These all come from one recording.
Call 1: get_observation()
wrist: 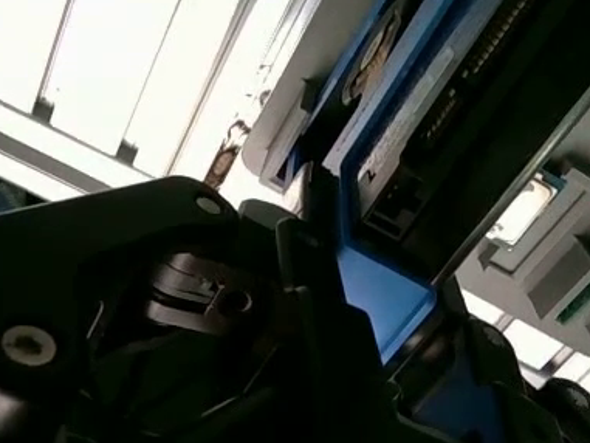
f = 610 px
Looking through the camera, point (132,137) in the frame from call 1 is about 27.7 cm away.
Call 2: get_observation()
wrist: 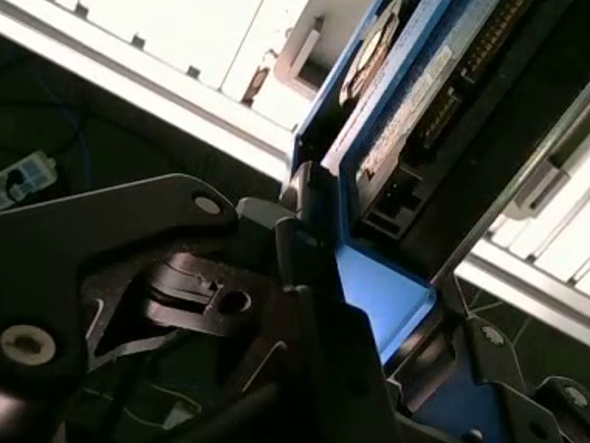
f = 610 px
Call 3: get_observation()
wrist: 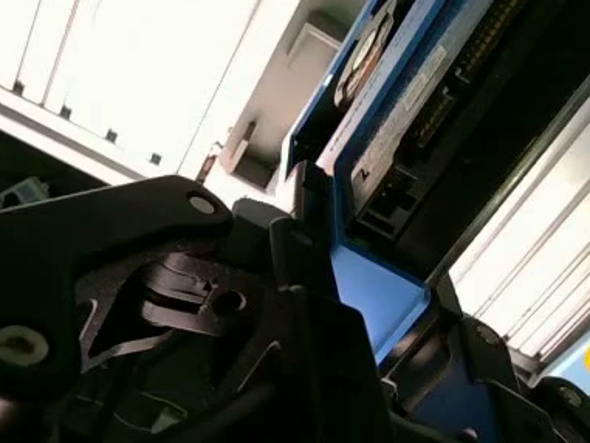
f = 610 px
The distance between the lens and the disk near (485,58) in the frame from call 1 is 12.1 cm.
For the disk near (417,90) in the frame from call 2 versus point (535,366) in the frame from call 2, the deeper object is point (535,366) in the frame from call 2.
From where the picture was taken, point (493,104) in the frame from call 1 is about 12.1 cm away.
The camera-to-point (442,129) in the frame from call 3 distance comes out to 13.0 cm.
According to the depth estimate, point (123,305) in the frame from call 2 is 10.4 cm from the camera.
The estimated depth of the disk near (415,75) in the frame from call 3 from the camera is 13.9 cm.
